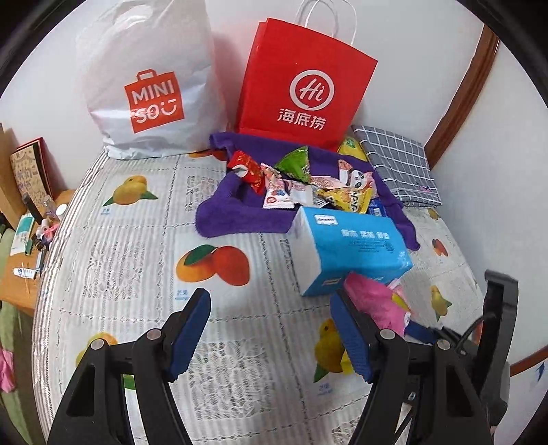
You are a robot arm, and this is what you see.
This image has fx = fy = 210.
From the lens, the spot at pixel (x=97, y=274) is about seven inches away.
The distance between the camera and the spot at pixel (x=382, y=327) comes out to six inches.
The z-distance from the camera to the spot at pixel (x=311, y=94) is twelve inches.
